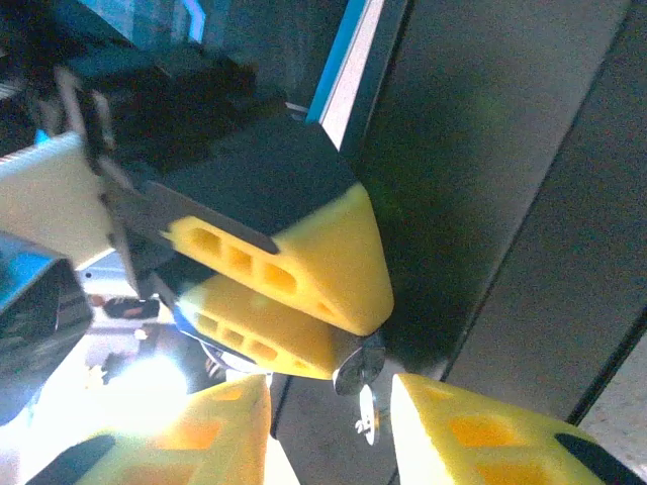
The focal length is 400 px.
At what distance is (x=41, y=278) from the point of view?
10.8cm

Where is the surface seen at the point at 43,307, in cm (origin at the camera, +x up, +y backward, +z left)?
(-1.8, -11.5, 8.2)

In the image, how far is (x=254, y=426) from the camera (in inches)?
3.01

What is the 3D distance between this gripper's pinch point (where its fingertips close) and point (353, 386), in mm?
30

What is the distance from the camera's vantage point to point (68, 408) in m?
3.459

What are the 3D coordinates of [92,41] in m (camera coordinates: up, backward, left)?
(0.080, -0.153, 0.091)

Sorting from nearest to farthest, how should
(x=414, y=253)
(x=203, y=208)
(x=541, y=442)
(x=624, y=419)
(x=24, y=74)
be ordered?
(x=541, y=442) → (x=203, y=208) → (x=414, y=253) → (x=24, y=74) → (x=624, y=419)

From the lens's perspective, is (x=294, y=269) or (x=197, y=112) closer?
(x=294, y=269)

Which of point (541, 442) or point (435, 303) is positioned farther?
point (435, 303)

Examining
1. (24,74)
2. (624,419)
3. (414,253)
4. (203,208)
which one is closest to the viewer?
(203,208)

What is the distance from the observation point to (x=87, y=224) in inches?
5.30

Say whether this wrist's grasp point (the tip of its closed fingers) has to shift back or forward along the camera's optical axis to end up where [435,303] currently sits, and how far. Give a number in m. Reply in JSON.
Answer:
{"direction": "forward", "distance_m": 0.025}

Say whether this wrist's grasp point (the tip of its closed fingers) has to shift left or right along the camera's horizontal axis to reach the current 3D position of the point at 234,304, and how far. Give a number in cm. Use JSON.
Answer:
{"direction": "left", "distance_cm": 3.4}

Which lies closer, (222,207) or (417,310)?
(222,207)

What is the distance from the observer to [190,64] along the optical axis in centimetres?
11.6

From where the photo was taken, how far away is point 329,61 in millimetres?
681

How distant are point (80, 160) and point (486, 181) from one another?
119mm

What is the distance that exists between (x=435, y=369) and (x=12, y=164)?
13.4 cm

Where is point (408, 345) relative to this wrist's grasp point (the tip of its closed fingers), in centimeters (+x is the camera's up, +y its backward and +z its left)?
(0.2, -3.7, -2.6)

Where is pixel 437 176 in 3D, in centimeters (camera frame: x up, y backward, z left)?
(2.1, -11.6, -3.3)

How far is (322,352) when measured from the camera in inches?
5.37

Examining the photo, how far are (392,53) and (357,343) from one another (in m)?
0.097

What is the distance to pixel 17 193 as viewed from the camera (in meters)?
0.108

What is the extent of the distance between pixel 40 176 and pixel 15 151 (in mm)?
97

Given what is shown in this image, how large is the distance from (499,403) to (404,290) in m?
0.059

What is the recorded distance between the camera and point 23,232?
11.5 centimetres

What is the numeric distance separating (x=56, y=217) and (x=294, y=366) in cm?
9.1
